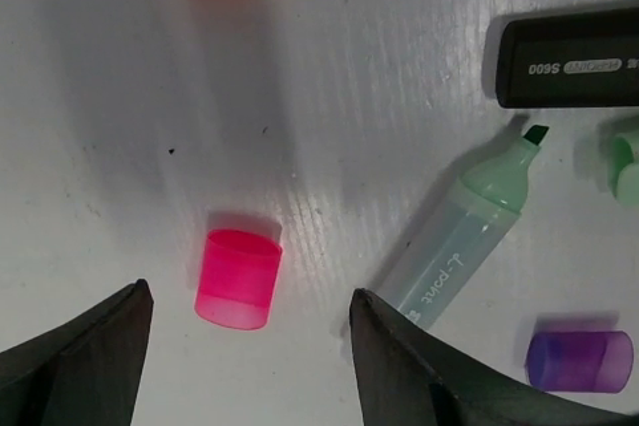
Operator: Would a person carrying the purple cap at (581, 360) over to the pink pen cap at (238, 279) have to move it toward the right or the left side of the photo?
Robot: Left
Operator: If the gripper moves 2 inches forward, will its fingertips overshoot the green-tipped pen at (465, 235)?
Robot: Yep
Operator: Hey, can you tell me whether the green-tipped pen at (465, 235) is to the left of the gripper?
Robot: Nope
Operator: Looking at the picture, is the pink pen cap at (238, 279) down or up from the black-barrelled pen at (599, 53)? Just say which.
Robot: Down
